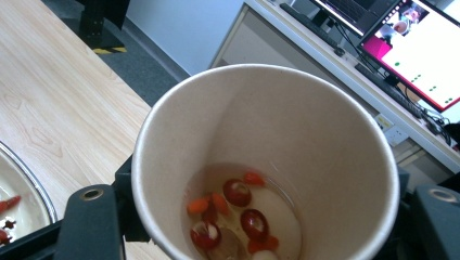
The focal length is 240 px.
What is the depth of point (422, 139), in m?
1.120
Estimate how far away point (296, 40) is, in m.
1.267
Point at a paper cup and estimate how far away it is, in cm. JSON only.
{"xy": [260, 157], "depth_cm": 13.0}
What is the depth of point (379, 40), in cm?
141.0
